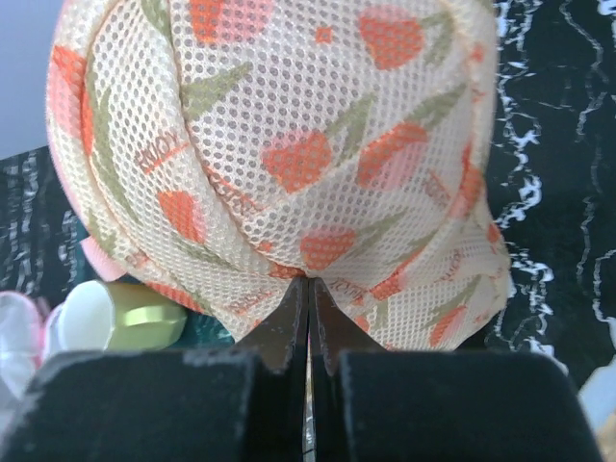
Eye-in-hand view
Relative to the camera, pixel (24, 263) is deeper than pixel (138, 317) by 253 mm.
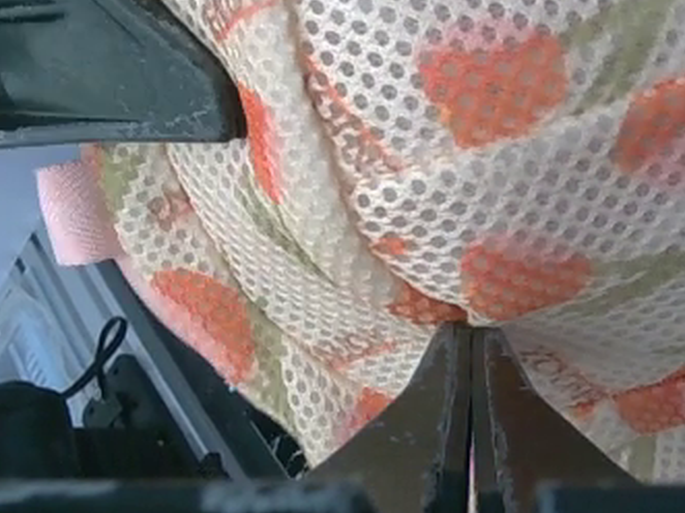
Relative to the camera, pixel (594, 98) is deeper than pixel (377, 462) by 30 mm.
